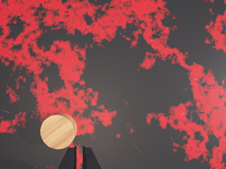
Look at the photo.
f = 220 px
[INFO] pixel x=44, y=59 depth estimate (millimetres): 248
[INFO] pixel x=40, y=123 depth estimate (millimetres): 245
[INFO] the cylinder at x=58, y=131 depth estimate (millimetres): 220
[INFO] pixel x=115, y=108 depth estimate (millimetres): 250
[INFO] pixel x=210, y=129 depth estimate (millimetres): 254
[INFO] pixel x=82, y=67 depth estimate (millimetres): 250
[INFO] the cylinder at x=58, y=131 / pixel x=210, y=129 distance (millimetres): 180
